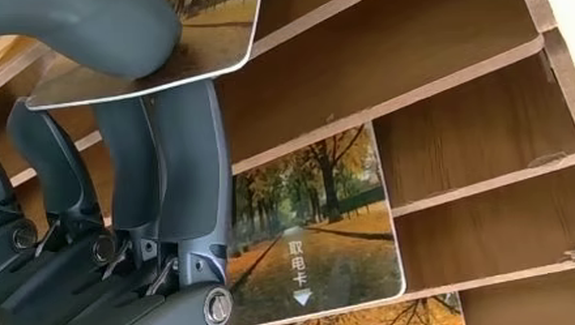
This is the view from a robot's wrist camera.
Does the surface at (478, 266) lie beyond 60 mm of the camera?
yes

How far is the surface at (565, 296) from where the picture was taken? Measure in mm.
149

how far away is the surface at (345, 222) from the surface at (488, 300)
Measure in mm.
46

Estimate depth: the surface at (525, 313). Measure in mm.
152

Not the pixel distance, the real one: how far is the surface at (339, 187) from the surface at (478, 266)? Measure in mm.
36

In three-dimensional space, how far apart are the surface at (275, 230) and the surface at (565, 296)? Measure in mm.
69

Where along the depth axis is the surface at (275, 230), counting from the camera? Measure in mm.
151

